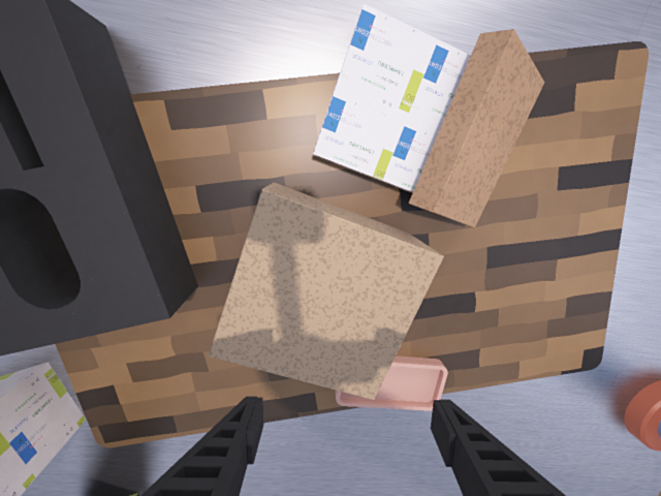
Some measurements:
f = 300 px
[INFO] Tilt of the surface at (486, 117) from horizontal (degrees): 33
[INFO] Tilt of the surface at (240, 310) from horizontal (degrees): 0
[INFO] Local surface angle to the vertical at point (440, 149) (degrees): 33
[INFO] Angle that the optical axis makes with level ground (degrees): 74
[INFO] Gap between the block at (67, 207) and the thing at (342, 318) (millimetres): 36
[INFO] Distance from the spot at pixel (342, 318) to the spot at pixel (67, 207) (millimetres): 198
